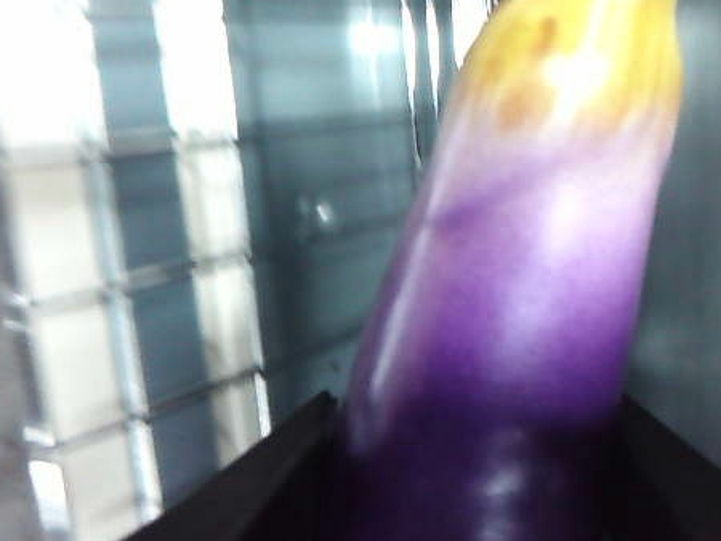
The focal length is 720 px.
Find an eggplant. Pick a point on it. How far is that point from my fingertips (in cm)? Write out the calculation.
Where the fingertips would meet: pixel (467, 411), depth ≈ 12.3 cm
Eggplant: pixel (486, 383), depth ≈ 8.6 cm
Ahead = object depth - fingertip depth = 8.6 - 12.3 = -3.7 cm
Right of the fingertips ≈ 0.2 cm
Down from the fingertips ≈ -1.2 cm
Total distance = sqrt(ahead^2 + right^2 + down^2) = sqrt((-3.7)^2 + 0.2^2 + (-1.2)^2) = 3.9 cm
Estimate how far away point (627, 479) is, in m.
0.095
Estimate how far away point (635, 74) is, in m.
0.092
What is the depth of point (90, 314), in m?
0.180
